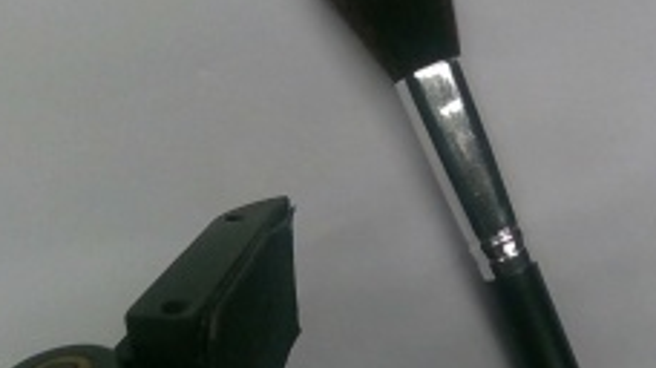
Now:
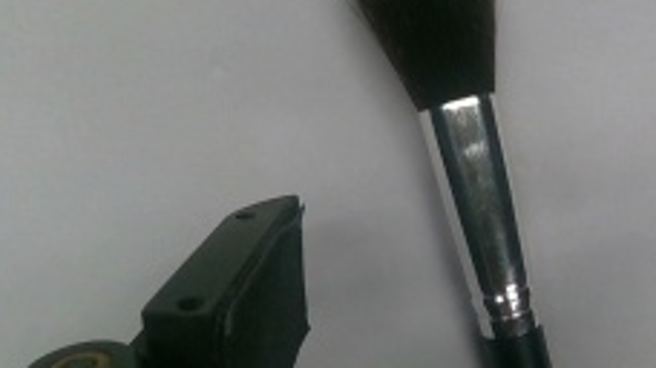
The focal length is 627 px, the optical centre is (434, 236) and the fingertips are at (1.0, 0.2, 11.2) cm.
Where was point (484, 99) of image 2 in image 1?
[453, 62]
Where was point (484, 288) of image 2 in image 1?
[480, 235]
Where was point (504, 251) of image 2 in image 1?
[493, 196]
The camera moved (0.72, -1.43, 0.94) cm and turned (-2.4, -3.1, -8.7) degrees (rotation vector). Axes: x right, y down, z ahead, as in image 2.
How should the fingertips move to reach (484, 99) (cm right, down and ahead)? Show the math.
Same point in image 1: (453, 62)
Lens distortion: small
With the camera's turn undone = (453, 62) rotated by (2.4, 3.1, 8.7) degrees = (516, 40)
Parallax in y = 40 - 99 = -59 px
Pixels from centre = 40 - 236 = -196 px
Depth = (focal length * move down - pixels from centre * move ahead) / parallax = (627 * (-1.43) - (-196) * 0.94) / (-59) = (-896.61 - (-184.24)) / (-59) = -712.37 / (-59) = 12.1 cm
Right of the camera = (x - centre x) * depth / focal length = (484 - 434) * 12.1 / 627 = 1.0 cm
Down from the camera = (y - centre y) * depth / focal length = (99 - 236) * 12.1 / 627 = -2.6 cm
Offset = (right, down, depth) - fingertips = (1.0, -2.6, 12.1) - (1.0, 0.2, 11.2) = (0.0, -2.8, 0.9) cm
Between the fingers? no
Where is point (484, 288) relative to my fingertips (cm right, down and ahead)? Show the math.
Same point in image 1: (480, 235)
Lens distortion: small
With the camera's turn undone = (480, 235) rotated by (2.4, 3.1, 8.7) degrees = (516, 218)
Parallax in y = 218 - 288 = -70 px
Pixels from centre = 218 - 236 = -18 px
Depth = (focal length * move down - pixels from centre * move ahead) / parallax = (627 * (-1.43) - (-18) * 0.94) / (-70) = (-896.61 - (-16.92)) / (-70) = -879.69 / (-70) = 12.6 cm
Right of the camera = (x - centre x) * depth / focal length = (484 - 434) * 12.6 / 627 = 1.0 cm
Down from the camera = (y - centre y) * depth / focal length = (288 - 236) * 12.6 / 627 = 1.0 cm
Offset = (right, down, depth) - fingertips = (1.0, 1.0, 12.6) - (1.0, 0.2, 11.2) = (0.0, 0.8, 1.4) cm
Between the fingers? maybe
